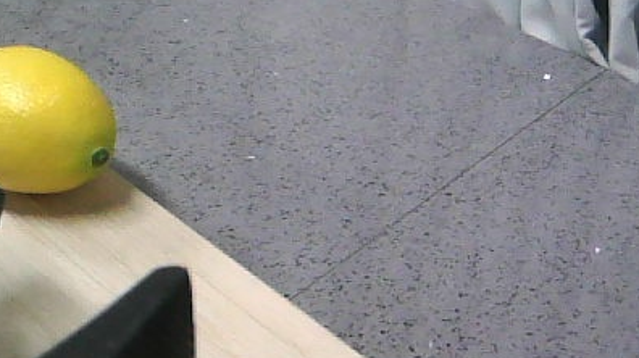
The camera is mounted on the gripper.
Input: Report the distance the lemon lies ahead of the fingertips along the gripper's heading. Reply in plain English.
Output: To be level with the lemon, the gripper must still advance 219 millimeters.
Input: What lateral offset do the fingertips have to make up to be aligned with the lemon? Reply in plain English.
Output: The TCP must translate sideways to align with the lemon, by 173 millimeters to the left.
